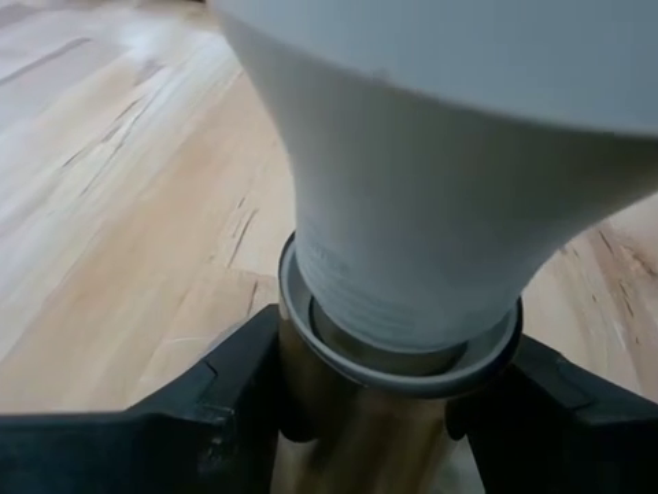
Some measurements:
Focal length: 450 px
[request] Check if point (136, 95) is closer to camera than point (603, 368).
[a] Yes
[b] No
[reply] [b]
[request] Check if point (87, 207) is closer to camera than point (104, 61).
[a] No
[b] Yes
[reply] [b]
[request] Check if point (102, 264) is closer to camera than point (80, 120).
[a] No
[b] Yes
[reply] [b]
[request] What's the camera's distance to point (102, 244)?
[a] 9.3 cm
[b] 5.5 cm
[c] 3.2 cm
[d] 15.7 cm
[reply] [d]
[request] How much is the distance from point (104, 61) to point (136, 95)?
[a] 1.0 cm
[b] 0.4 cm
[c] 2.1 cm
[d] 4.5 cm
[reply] [d]
